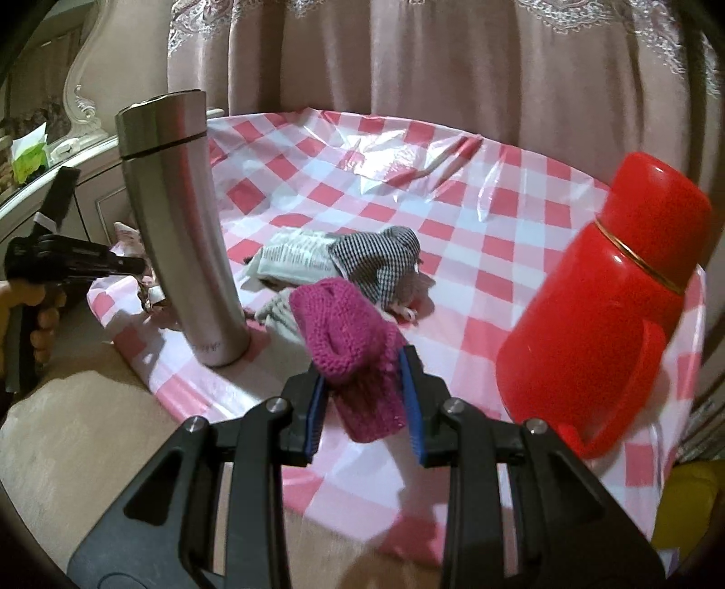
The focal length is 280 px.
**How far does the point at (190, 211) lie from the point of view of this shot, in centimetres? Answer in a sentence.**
The distance from the camera to the point at (190, 211) is 14 cm.

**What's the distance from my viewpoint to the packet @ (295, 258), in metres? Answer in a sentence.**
The packet @ (295, 258) is at a depth of 0.30 m.

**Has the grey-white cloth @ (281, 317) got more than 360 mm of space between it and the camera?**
no

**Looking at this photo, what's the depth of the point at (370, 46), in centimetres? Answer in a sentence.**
The distance from the camera to the point at (370, 46) is 46 cm.

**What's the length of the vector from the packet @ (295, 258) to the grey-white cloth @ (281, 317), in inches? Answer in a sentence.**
Going straight from the packet @ (295, 258) to the grey-white cloth @ (281, 317) covers 3 in.

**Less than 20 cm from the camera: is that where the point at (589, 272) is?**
yes

